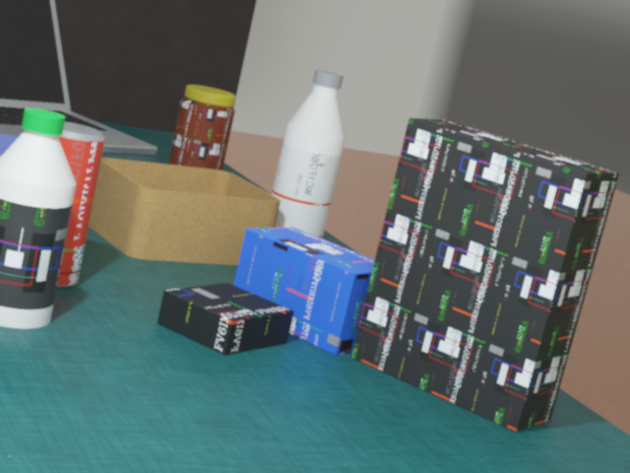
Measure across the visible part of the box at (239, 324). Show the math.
Actual span: about 10.9 cm
Endpoints: (163, 292), (283, 343)
Span in pixels = sqrt((283 - 163)^2 + (343 - 292)^2) = 130 px
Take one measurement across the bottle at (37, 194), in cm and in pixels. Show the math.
Actual span: about 16.3 cm
Endpoints: (37, 109), (37, 326)
Span in pixels = 326 - 109 = 217 px
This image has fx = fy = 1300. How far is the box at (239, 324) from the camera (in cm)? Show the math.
Depth = focal length * actual span / span in pixels = 1300 * 10.9 / 130 = 109.0 cm
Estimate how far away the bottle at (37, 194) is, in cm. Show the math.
Depth = focal length * actual span / span in pixels = 1300 * 16.3 / 217 = 97.6 cm
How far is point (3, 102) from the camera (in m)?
1.83
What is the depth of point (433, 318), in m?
1.04
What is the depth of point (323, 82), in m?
1.33
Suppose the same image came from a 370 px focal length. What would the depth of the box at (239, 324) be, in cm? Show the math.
Depth = focal length * actual span / span in pixels = 370 * 10.9 / 130 = 31.0 cm
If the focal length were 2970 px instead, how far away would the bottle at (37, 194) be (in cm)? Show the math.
Depth = focal length * actual span / span in pixels = 2970 * 16.3 / 217 = 223.1 cm
